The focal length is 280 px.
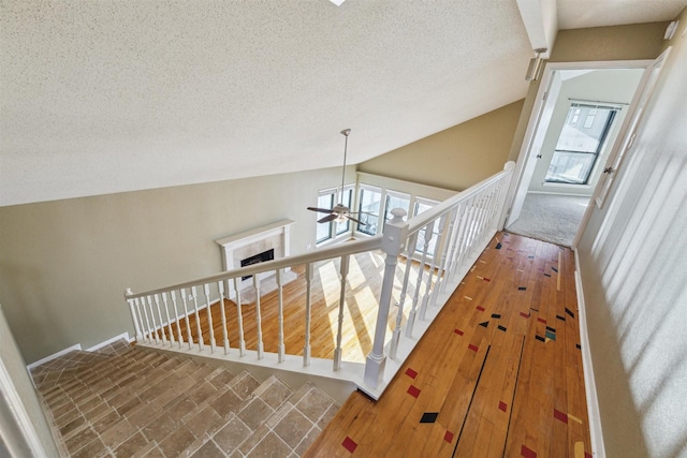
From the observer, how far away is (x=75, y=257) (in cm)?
363

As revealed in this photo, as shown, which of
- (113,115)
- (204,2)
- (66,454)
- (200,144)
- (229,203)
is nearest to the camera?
(204,2)

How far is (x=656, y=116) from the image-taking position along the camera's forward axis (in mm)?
2105

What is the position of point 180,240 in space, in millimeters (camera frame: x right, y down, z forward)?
(-2631, 191, 4605)

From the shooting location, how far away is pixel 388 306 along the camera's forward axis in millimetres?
1283

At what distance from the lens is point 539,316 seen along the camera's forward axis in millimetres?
2127

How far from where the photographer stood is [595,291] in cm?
200

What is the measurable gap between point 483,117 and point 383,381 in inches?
237

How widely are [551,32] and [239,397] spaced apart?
3824 millimetres

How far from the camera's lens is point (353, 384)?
1427mm

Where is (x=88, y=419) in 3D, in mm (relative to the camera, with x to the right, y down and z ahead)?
(-1664, 1247, 1858)

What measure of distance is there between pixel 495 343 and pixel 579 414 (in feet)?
1.62

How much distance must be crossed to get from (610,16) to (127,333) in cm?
691

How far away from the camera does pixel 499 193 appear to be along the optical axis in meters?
3.18

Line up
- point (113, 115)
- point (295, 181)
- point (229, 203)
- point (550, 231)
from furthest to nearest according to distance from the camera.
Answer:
point (295, 181) → point (229, 203) → point (550, 231) → point (113, 115)

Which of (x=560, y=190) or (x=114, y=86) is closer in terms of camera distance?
(x=114, y=86)

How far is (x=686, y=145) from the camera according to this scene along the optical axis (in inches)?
52.4

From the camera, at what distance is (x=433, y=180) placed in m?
6.80

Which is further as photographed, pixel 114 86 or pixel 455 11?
pixel 455 11

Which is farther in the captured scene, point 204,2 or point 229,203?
point 229,203

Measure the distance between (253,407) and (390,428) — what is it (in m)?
0.73

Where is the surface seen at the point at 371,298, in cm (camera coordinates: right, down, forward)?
(57, 140, 572)

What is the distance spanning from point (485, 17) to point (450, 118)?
3449 mm
